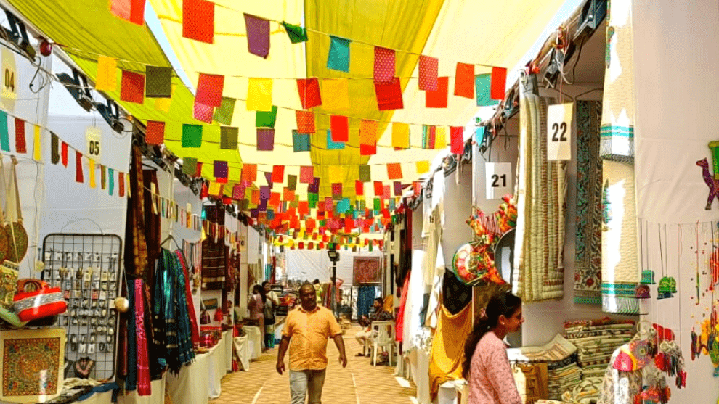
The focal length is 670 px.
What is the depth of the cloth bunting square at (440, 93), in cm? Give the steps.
Opposite edges: (438, 76), (438, 107)
Real size ≈ 20.0 cm
Size in the image = 107 − 76 = 31 px
Distance = focal length × real size ÷ size in the image = 670 × 20.0 ÷ 31 = 432.3 cm
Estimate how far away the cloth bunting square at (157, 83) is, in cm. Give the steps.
Opposite edges: (158, 66), (158, 97)
Real size ≈ 19.4 cm
Size in the image = 97 − 66 = 31 px
Distance = focal length × real size ÷ size in the image = 670 × 19.4 ÷ 31 = 419.3 cm
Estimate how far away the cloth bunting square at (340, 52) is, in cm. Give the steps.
Opposite edges: (338, 37), (338, 70)
Real size ≈ 18.4 cm
Size in the image = 70 − 37 = 33 px
Distance = focal length × real size ÷ size in the image = 670 × 18.4 ÷ 33 = 373.6 cm
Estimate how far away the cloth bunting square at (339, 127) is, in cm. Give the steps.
Opposite edges: (339, 115), (339, 141)
Real size ≈ 20.8 cm
Size in the image = 141 − 115 = 26 px
Distance = focal length × real size ÷ size in the image = 670 × 20.8 ÷ 26 = 536.0 cm
